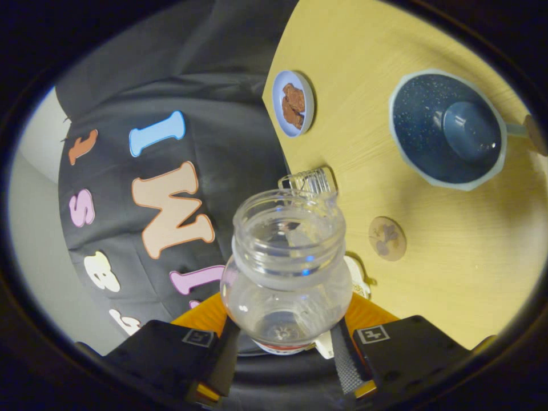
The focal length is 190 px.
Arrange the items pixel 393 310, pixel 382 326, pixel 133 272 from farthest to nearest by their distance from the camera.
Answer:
pixel 133 272 → pixel 393 310 → pixel 382 326

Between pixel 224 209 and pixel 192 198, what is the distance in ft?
0.438

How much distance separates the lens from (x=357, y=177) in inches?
11.47

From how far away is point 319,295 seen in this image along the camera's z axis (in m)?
0.080

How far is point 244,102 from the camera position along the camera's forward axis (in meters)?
0.693

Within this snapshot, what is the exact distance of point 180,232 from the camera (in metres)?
0.644

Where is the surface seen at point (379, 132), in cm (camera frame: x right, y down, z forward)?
(14.4, -11.9, 21.1)

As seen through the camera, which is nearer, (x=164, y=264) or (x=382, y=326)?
(x=382, y=326)

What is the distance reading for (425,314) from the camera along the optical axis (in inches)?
6.84

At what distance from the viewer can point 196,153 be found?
66.7 centimetres

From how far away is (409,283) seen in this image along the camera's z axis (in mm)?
213

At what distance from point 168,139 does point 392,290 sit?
917 millimetres

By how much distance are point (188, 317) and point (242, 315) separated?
36 mm

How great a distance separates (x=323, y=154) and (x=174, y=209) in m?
0.572

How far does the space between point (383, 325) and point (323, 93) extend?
1.269 ft

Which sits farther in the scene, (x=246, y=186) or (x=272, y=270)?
(x=246, y=186)

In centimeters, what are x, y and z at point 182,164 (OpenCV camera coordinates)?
(-35.8, -18.5, 65.8)

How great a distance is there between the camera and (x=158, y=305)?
1.991ft

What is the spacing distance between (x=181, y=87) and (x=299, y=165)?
2.562 feet

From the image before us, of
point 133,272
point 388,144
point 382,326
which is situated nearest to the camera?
point 382,326

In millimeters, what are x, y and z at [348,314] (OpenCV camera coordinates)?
(43, 74, 86)

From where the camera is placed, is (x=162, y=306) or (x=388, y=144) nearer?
(x=388, y=144)

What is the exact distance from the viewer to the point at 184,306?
24.57 inches
